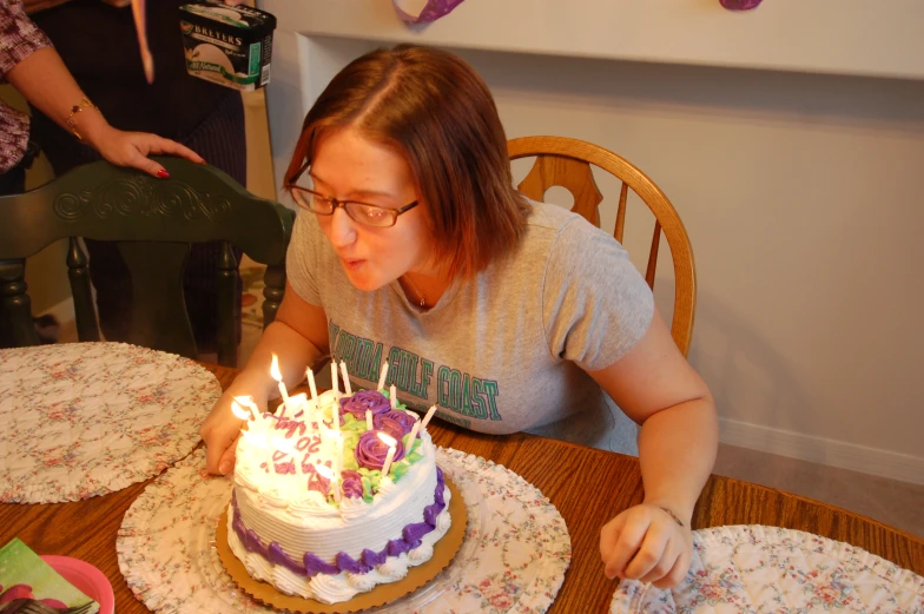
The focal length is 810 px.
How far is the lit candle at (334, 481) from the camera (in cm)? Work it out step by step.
Opposite edges: (319, 465), (341, 502)
Real size ≈ 4.4 cm
Size in pixels = √((341 − 319)² + (502 − 465)²) = 43 px
Distance = focal length × real size / size in pixels = 810 × 4.4 / 43 = 82.9 cm
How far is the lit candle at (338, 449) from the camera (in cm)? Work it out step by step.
Opposite edges: (338, 431), (338, 472)
Real size ≈ 4.3 cm
Size in pixels = 472 − 431 = 41 px
Distance = focal length × real size / size in pixels = 810 × 4.3 / 41 = 85.0 cm
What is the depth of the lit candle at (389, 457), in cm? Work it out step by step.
Opposite edges: (380, 431), (385, 476)
Real size ≈ 4.7 cm
Size in pixels = √((385 − 380)² + (476 − 431)²) = 45 px
Distance = focal length × real size / size in pixels = 810 × 4.7 / 45 = 84.6 cm
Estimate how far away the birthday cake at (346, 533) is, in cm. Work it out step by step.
Opposite edges: (231, 500), (449, 500)
Real size ≈ 22.8 cm
Size in pixels = 449 − 231 = 218 px
Distance = focal length × real size / size in pixels = 810 × 22.8 / 218 = 84.7 cm
